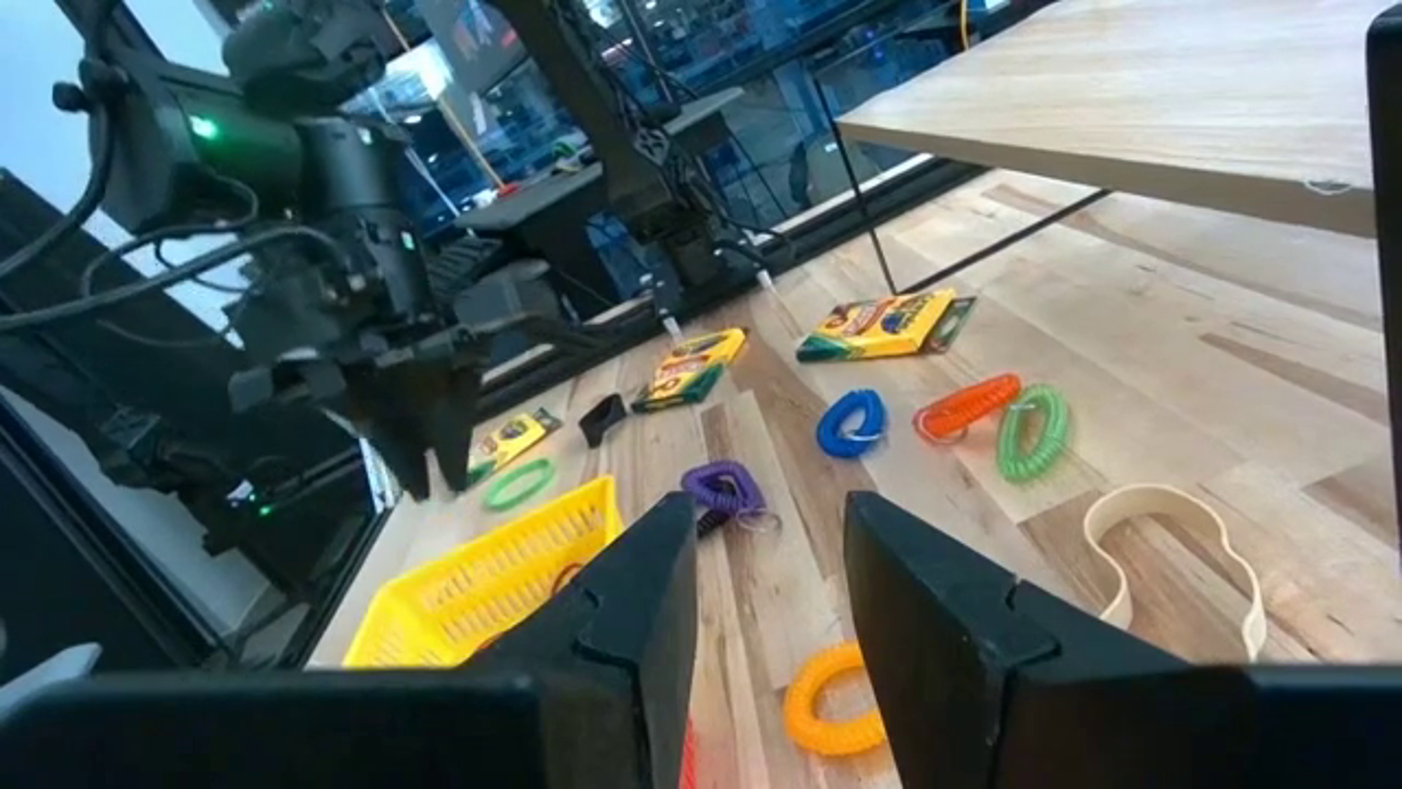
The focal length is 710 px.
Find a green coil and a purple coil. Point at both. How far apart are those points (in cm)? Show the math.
Green coil: at (1019, 467), depth: about 32.8 cm
Purple coil: at (717, 470), depth: about 42.5 cm
Difference in the image plane: about 14.1 cm
Depth difference = 42.5 - 32.8 = 9.7 cm
Straight-line distance = sqrt(difference in the image plane^2 + depth difference^2) = sqrt(14.1^2 + 9.7^2) = 17.1 cm
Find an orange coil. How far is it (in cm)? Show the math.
Pixel: (980, 397)
Edges: (919, 430), (1019, 381)
Apparent size = sqrt((1019 - 919)^2 + (430 - 381)^2) = 111 px
True size: about 5.7 cm
Depth = focal length * true size / apparent size = 710 * 5.7 / 111 = 36.5 cm
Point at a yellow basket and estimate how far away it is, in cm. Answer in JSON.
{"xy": [454, 601], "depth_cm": 40.4}
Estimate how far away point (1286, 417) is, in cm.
28.9
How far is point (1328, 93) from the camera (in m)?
0.193
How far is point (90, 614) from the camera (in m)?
2.022
